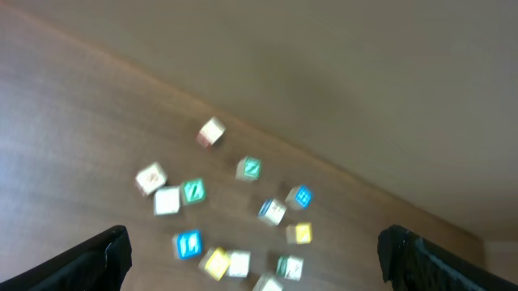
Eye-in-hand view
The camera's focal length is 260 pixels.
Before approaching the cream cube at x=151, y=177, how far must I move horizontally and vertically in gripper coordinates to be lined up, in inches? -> Aligning the claw with the cream cube at x=151, y=177 in the gripper frame takes 6 inches to the left and 5 inches down.
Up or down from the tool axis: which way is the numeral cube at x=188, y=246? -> In the gripper's own frame, the vertical direction toward the numeral cube at x=188, y=246 is down.
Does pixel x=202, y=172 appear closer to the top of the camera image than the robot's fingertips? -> Yes.
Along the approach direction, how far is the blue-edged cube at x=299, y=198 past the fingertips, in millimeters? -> Estimated 312 millimeters.
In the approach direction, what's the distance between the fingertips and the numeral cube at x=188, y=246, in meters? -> It's 0.19 meters.
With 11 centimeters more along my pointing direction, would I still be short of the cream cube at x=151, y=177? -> Yes
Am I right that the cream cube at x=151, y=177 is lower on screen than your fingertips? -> No.
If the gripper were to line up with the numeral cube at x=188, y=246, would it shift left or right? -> Easy: left.
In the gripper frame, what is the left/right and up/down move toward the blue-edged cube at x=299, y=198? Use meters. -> Move the gripper 0.07 meters to the right and 0.22 meters down.
